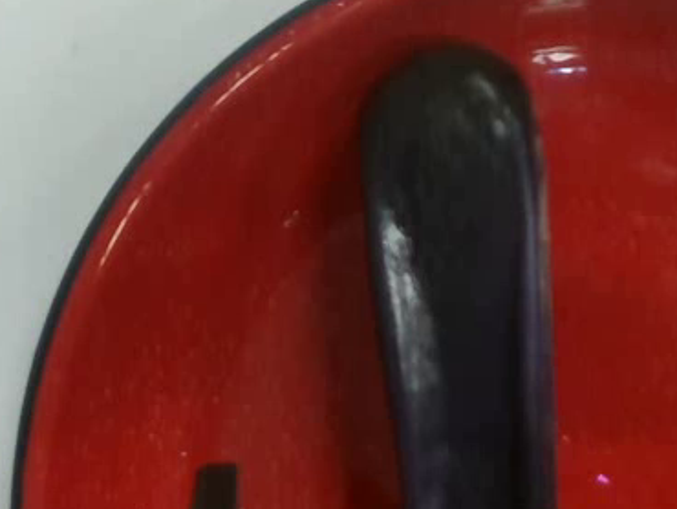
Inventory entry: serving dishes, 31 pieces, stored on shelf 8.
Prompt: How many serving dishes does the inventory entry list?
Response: 31 pieces

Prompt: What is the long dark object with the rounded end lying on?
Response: A red plate

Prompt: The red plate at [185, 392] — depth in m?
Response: 0.247 meters

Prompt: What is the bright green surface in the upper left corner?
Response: The surface in the upper left corner is pale white or grey, not bright green.

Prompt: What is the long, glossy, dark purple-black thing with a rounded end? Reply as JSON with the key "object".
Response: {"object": "eggplant"}

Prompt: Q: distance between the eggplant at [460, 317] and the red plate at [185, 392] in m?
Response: 0.068 meters

